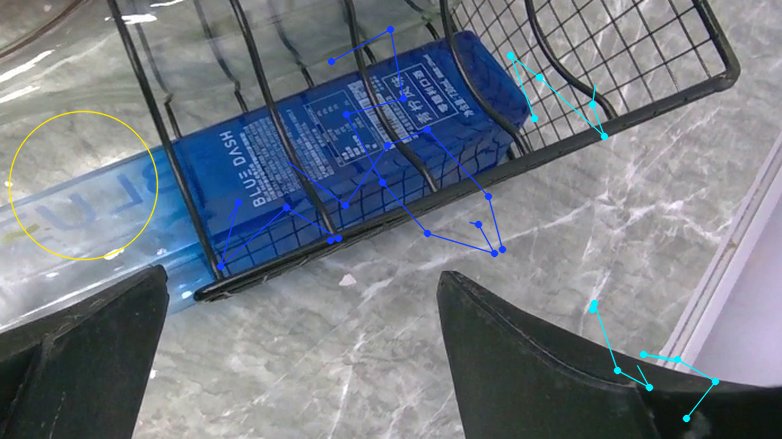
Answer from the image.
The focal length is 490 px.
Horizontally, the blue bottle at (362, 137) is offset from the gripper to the right.
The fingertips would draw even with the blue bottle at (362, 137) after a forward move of 9.2 cm.
